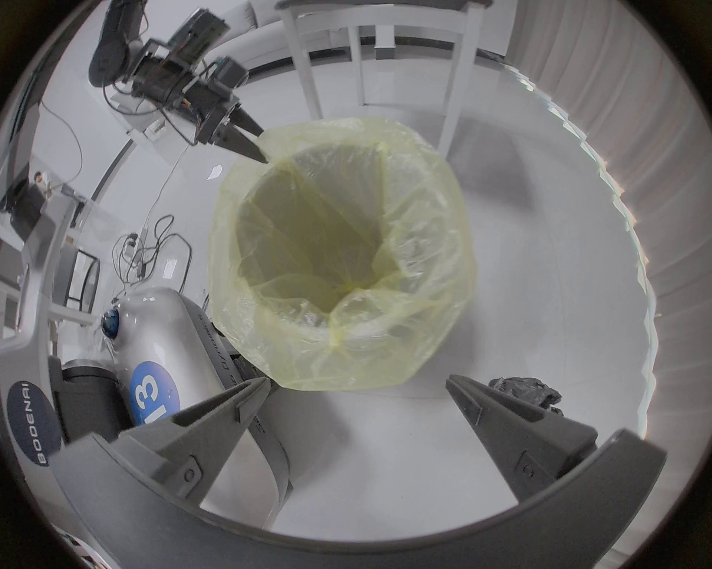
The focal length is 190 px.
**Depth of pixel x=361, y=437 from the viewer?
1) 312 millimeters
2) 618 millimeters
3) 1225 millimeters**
1)

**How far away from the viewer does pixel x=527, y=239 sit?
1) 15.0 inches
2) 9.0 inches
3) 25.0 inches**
1)

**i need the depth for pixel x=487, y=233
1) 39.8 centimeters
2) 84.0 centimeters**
1)

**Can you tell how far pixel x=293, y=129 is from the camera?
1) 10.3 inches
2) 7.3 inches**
2)

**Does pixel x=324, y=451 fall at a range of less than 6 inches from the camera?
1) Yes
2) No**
2)

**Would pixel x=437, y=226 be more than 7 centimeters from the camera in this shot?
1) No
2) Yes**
2)

